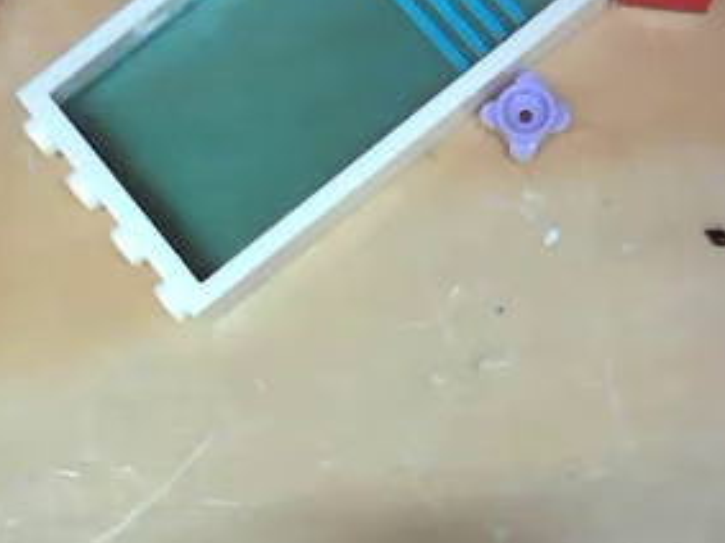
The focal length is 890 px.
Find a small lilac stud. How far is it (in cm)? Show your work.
Position in the image: (523, 111)
Edge pixels: (504, 134), (553, 92)
Size in the image = sqrt((553 - 504)**2 + (134 - 92)**2) = 65 px
Physical size ~ 1.1 cm
Depth = focal length * physical size / size in the image = 890 * 1.1 / 65 = 15.1 cm
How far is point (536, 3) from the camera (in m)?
0.157
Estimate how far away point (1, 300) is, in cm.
15.9
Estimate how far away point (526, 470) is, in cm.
15.1
